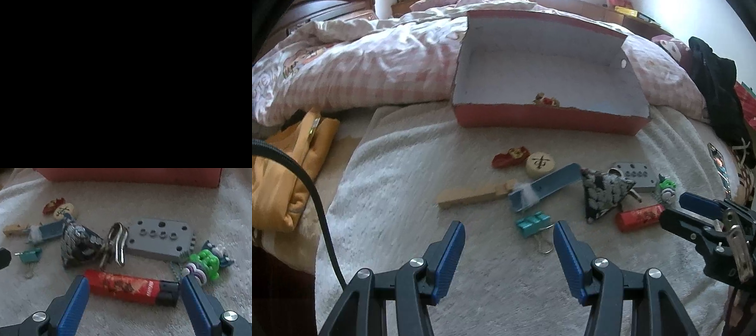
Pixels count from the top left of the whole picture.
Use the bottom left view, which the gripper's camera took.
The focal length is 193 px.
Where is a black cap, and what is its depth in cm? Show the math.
Location: (168, 293)
Edges: (166, 306), (168, 281)
Span in the image = sqrt((168 - 166)**2 + (306 - 281)**2) = 25 px
True span ~ 1.9 cm
Distance from the camera = focal length * true span / span in the image = 193 * 1.9 / 25 = 14.7 cm
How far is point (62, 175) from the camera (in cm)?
27.7
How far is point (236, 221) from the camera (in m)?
0.181
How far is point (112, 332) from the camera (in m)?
0.136
